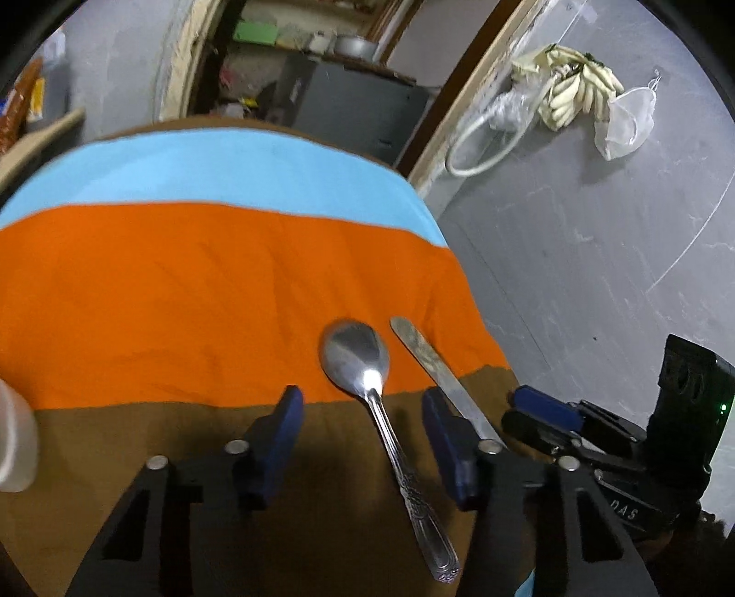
Query: Which is farther from the spot the photo was taken from, the flat handle at [424, 356] or the grey cabinet at [348, 106]? Reply in plain English.
Result: Looks like the grey cabinet.
Query: What's the distance to the steel spoon at [356, 361] from the camera position? Round it. Reply in plain English.
Result: About 15 centimeters from the camera.
Query: is the striped cloth at [183, 285] further away than 9 centimeters from cam
(Y/N)
Result: Y
Query: In this picture, how far from the camera is the surface at [133, 258]? Round it. Reply in plain English.
Result: 13 centimeters.
Query: distance from camera to the surface at [514, 112]? Round it. Reply in plain English.
Result: I'd estimate 46 centimeters.
